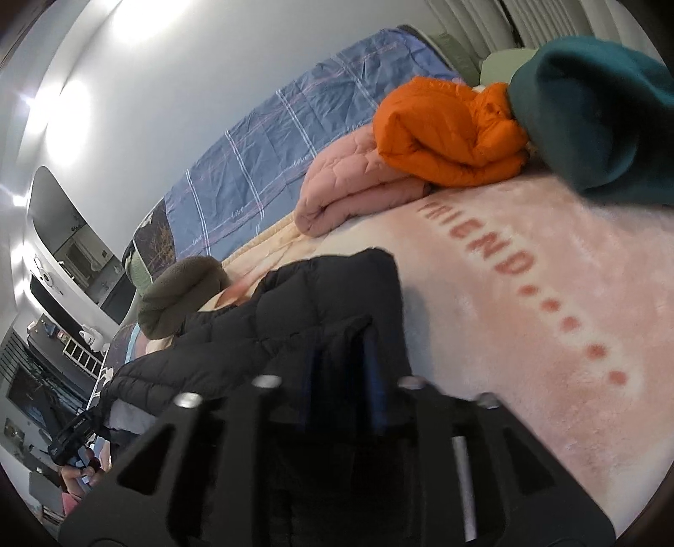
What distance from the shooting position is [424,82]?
380 mm

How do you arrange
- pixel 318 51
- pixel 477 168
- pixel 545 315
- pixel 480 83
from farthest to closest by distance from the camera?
pixel 318 51, pixel 480 83, pixel 477 168, pixel 545 315

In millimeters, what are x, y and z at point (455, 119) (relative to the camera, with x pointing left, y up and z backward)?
(-137, 175, -250)

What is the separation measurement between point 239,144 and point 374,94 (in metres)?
0.616

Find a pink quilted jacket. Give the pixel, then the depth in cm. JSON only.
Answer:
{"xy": [350, 189], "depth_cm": 36.3}

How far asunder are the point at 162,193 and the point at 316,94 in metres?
1.033

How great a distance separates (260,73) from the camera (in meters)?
0.932

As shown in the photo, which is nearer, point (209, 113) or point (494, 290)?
point (494, 290)

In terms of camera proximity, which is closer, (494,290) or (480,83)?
(494,290)

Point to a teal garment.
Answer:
(598, 114)

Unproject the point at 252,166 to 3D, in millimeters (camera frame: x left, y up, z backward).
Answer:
(374, 428, -1000)

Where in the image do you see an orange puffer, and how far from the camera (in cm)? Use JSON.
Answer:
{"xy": [447, 134], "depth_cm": 24.8}

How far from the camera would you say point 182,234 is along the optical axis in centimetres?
110.8

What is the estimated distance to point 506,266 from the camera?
167mm

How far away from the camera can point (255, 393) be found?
0.238 feet

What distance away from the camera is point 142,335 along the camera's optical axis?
0.743 m

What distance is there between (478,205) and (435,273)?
96 millimetres

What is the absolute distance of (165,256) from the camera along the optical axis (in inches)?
47.08

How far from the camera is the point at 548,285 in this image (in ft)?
0.437

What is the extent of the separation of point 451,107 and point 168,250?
1413 millimetres
